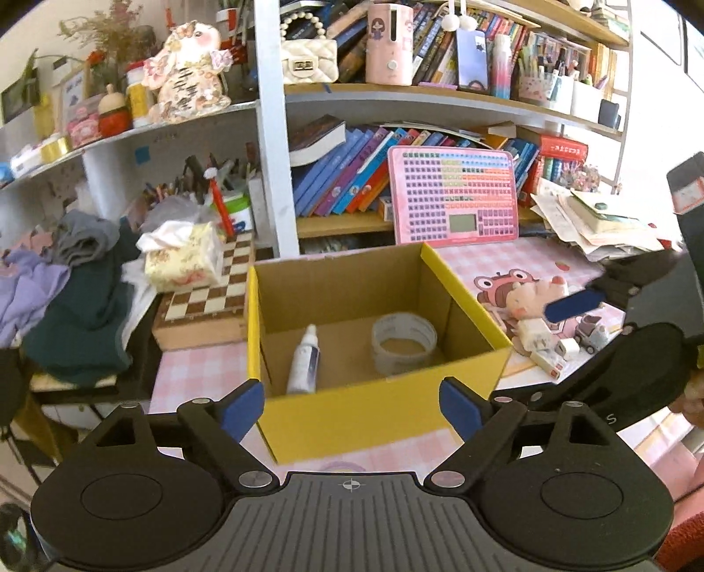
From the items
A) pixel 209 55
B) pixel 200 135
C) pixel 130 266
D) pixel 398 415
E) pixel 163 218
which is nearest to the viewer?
pixel 398 415

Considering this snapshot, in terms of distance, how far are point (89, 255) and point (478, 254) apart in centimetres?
75.7

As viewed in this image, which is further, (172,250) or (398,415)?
(172,250)

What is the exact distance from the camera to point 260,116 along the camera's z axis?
19.35 inches

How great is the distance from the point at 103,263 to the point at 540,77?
0.96 m

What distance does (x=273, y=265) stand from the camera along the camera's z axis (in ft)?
1.34

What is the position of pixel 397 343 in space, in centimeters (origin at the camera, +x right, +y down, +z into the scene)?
(6.2, 5.4, 44.6)

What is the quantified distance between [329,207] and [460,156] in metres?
0.31

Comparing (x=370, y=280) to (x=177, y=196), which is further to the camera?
(x=177, y=196)

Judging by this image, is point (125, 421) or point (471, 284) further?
point (471, 284)

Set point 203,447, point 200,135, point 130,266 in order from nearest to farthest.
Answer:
1. point 203,447
2. point 130,266
3. point 200,135

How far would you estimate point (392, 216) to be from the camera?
677 mm

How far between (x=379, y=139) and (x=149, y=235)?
486 millimetres

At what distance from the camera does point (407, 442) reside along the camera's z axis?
33.4cm

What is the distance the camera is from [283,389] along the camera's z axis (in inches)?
15.51

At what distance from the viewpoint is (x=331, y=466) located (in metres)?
0.31

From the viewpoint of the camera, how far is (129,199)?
2.209ft

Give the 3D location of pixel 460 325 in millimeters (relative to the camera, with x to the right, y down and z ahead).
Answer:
(126, 25, 371)

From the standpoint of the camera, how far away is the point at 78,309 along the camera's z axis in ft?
1.26

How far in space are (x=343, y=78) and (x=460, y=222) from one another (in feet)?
1.28

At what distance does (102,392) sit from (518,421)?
52.5 centimetres

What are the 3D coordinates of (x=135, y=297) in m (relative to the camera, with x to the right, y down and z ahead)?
(-0.357, -0.012, 0.455)

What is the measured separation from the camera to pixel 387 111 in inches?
28.94
